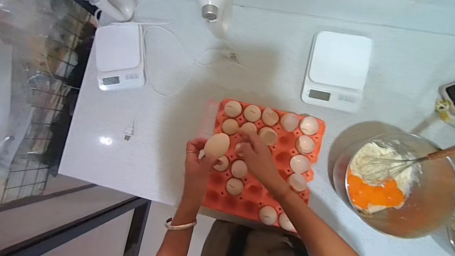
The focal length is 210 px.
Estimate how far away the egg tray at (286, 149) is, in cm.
55.9
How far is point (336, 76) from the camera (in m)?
0.543
